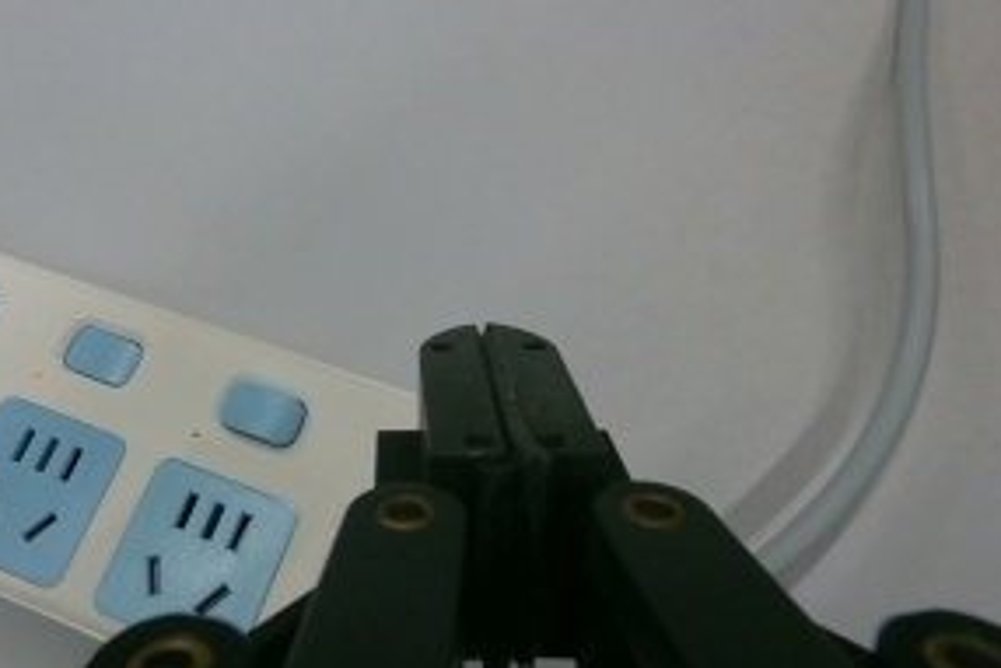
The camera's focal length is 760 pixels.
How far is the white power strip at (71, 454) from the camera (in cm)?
16.7
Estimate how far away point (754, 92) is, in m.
0.23
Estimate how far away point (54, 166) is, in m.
0.24
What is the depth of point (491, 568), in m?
0.08
